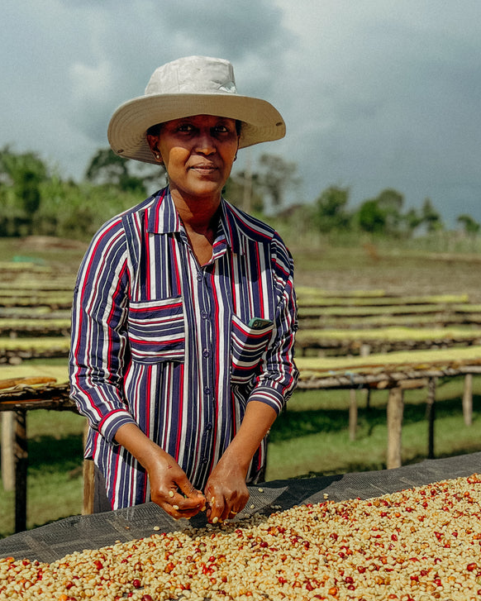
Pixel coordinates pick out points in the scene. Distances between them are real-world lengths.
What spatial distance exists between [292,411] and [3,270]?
40.5 feet

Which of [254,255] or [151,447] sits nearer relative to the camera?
[151,447]

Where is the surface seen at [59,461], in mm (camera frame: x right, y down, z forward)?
(-1448, 1283, 5424)

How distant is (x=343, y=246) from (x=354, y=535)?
38.1m

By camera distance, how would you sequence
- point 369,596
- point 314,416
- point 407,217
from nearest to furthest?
point 369,596 → point 314,416 → point 407,217

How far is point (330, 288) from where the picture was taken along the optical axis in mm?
18697

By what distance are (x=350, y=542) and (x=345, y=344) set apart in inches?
200

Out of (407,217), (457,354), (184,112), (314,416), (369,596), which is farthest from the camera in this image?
(407,217)

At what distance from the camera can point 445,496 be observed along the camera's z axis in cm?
232

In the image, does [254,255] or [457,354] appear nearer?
[254,255]

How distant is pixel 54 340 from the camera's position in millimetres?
6312

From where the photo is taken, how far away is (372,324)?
9.28m

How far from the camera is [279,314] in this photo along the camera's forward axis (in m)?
2.14

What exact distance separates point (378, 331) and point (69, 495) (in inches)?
162

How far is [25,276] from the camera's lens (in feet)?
53.7

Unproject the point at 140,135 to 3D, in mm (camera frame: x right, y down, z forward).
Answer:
(-298, -484, 2095)

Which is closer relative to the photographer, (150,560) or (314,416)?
(150,560)

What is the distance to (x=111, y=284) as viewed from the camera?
1.94m

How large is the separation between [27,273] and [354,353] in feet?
37.9

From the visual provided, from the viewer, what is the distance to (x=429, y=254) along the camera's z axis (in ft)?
118

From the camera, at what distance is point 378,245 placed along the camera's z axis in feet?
128

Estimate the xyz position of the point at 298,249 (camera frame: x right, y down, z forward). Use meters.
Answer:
(2.88, -2.51, 34.85)

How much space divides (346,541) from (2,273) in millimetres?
16612
